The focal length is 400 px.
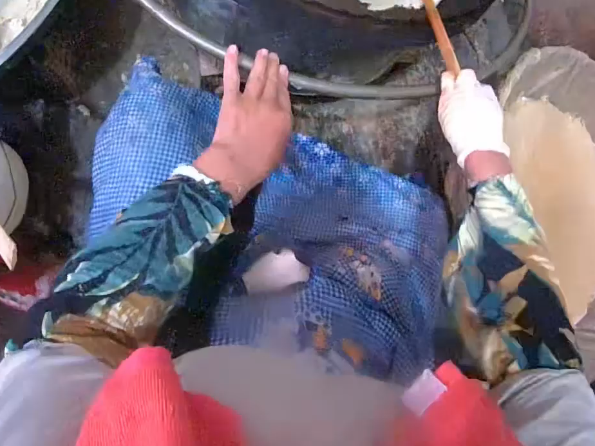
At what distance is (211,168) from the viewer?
354 mm

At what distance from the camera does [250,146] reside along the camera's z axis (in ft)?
1.24

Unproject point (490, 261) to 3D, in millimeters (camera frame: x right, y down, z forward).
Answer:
(191, 41, 360)

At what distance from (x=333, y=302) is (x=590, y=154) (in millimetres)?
840

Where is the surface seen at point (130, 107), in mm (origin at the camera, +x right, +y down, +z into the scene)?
(-212, -143, 453)

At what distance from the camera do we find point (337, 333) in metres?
0.38

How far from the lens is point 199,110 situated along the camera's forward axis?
1.627 feet

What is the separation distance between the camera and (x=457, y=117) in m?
0.41

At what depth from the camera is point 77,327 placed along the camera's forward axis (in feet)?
0.78

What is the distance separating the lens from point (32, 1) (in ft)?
1.80

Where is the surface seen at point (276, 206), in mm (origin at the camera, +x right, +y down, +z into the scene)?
(-28, -23, 537)

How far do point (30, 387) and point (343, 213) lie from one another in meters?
0.45

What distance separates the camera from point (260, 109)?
0.39 metres

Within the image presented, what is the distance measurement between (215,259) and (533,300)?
32.6 cm

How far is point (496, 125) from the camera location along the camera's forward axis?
1.338ft
